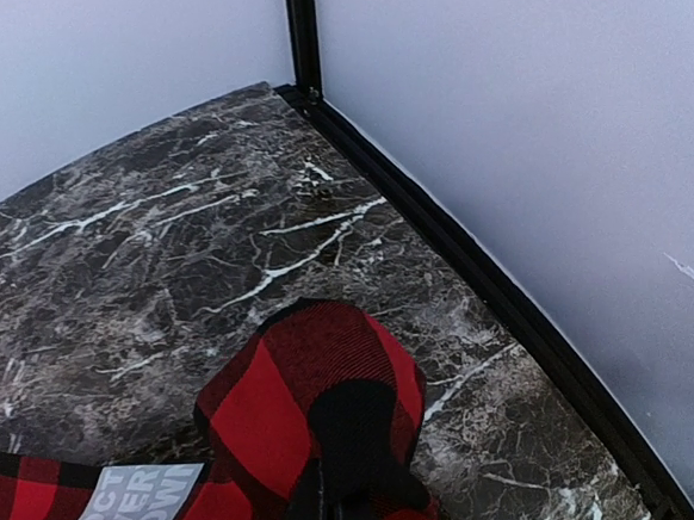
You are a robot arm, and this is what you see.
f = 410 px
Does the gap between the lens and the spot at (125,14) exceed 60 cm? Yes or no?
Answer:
No
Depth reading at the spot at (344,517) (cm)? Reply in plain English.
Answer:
The spot at (344,517) has a depth from the camera of 6.6 cm.
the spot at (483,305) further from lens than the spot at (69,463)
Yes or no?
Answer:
Yes
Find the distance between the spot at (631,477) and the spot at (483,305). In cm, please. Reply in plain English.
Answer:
Measured in 3D, the distance from the spot at (631,477) to the spot at (483,305) is 17.4 cm.
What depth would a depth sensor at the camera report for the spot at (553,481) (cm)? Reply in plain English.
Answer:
The camera's distance to the spot at (553,481) comes out to 21.4 cm.
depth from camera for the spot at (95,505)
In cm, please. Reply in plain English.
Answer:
The spot at (95,505) is at a depth of 18.8 cm.
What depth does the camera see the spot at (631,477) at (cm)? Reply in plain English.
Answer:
Along the camera's viewing axis, the spot at (631,477) is 20.8 cm out.
